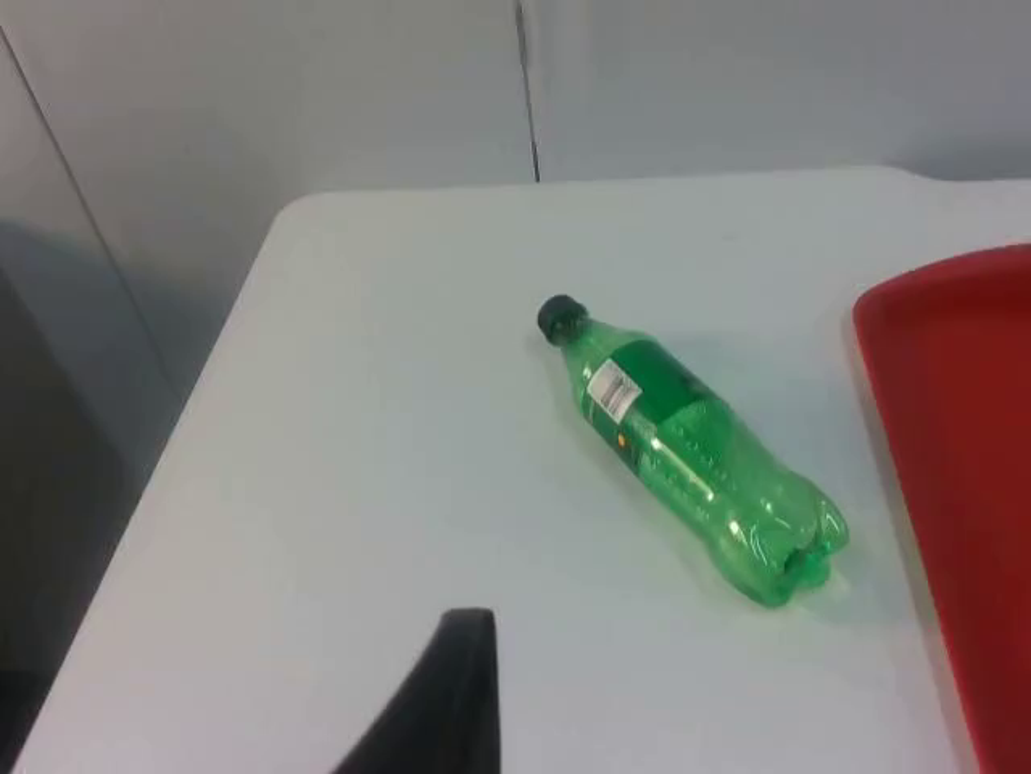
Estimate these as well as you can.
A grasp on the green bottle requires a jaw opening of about 6.0 cm.
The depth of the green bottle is 47.0 cm.
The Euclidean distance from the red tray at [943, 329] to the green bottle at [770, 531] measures 23.4 cm.
